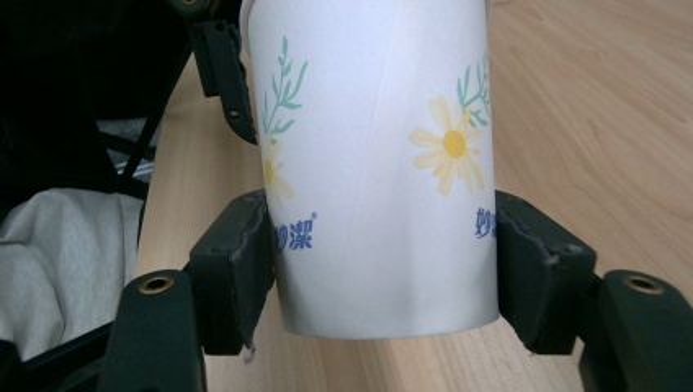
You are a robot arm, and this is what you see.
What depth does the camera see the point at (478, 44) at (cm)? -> around 7.6 cm
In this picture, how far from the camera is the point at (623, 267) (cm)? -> around 20.0 cm
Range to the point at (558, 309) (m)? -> around 0.069 m
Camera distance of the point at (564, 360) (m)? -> around 0.174 m
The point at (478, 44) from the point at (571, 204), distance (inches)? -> around 7.7 in
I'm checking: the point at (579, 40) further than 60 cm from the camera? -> no
